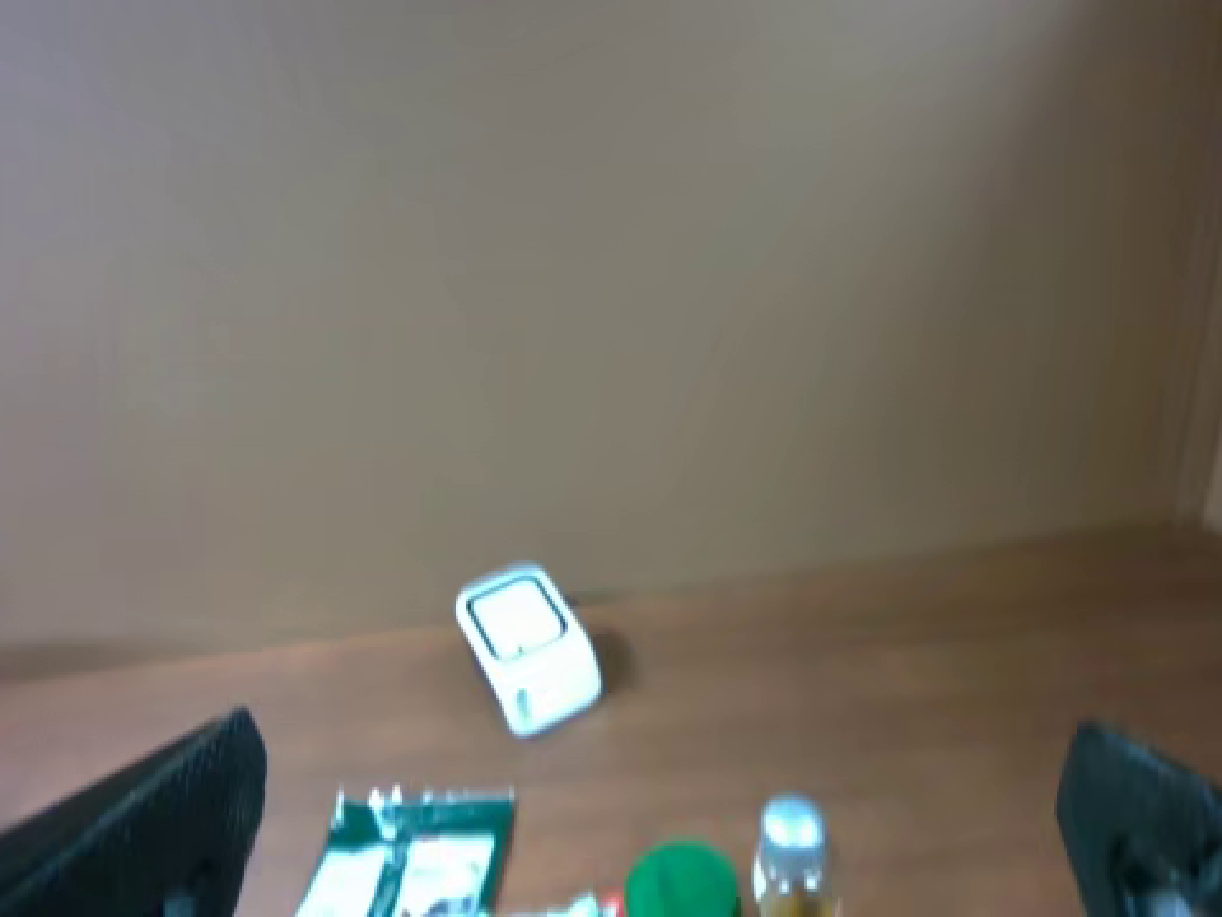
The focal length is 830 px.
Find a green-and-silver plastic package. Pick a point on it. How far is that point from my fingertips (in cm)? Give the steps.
Where the fingertips would meet: pixel (659, 760), depth ≈ 9.5 cm
Green-and-silver plastic package: pixel (411, 864), depth ≈ 58.9 cm
Forward = object depth − fingertip depth = 58.9 − 9.5 = 49.4 cm
Right of the fingertips ≈ -17.9 cm
Down from the fingertips ≈ 25.8 cm
Total distance = √(forward² + right² + down²) = √(49.4² + (-17.9)² + 25.8²) = 58.5 cm
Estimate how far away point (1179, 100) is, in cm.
66.6
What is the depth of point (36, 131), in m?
0.634
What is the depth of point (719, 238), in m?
0.698
